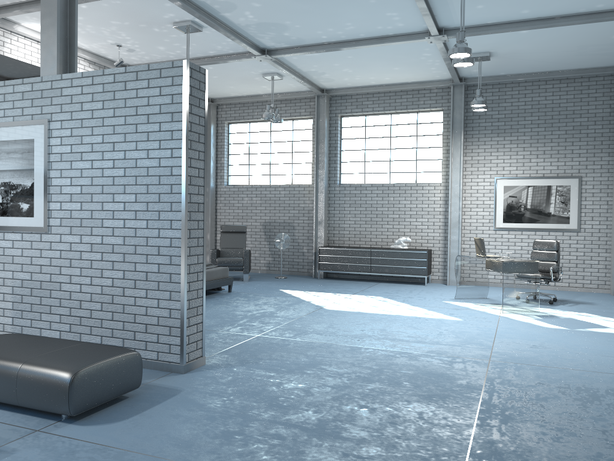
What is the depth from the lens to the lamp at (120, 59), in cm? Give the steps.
Opposite edges: (121, 44), (118, 67)
True size across the line of sight ≈ 36.9 cm
Size in the image = √((121 - 118)² + (67 - 44)²) = 23 px
Focal length ≈ 530 px
Distance = focal length × true size / size in the image = 530 × 36.9 / 23 = 850.3 cm
